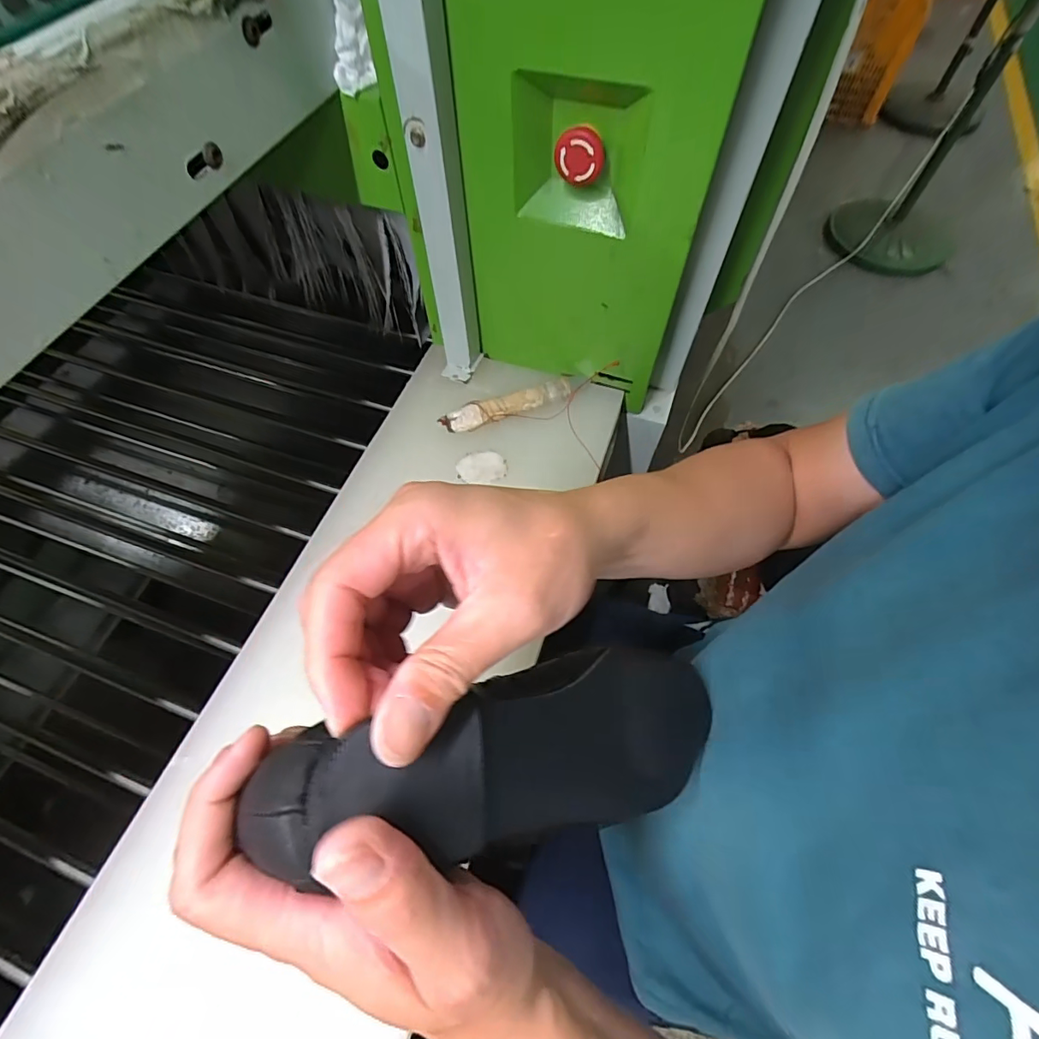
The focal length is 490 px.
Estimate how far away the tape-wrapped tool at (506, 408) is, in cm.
53.7
